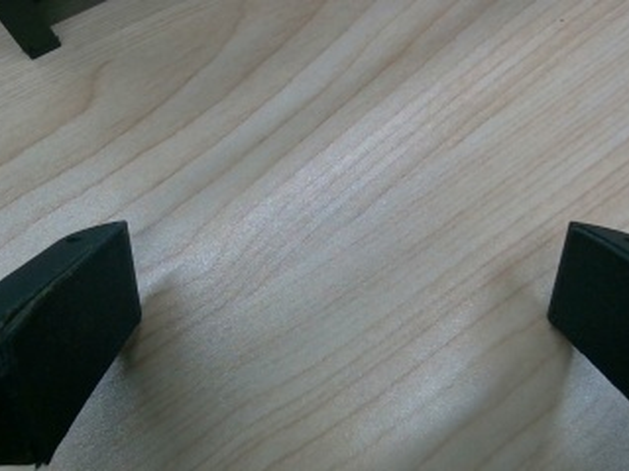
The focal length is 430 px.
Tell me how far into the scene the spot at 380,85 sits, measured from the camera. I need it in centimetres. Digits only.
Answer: 16.0
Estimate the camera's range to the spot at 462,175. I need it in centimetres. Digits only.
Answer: 14.3
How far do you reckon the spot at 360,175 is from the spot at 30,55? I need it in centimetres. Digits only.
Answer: 13.6
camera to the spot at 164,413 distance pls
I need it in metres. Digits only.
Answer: 0.110
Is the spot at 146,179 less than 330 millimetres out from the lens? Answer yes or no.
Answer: Yes.
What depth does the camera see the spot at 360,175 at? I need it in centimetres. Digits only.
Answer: 14.3
